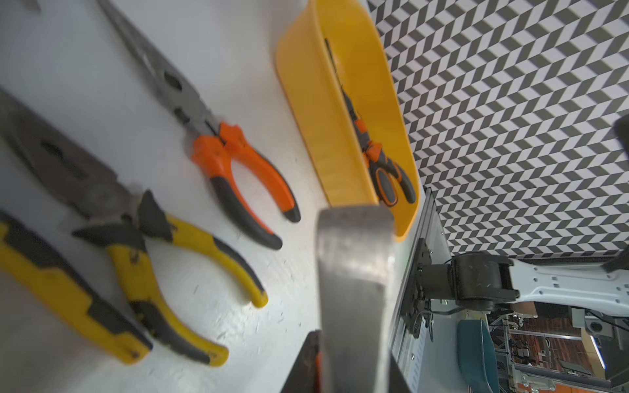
- relative depth pixel x=438, y=118 wrt pixel x=369, y=183 (centimetres): 33
- straight-line distance pixel x=579, y=83 to pixel x=290, y=161 (centimetres): 57
- range to pixel x=524, y=279 (centimetres): 34
- distance pixel x=438, y=118 to pixel x=158, y=131 (centimetres): 57
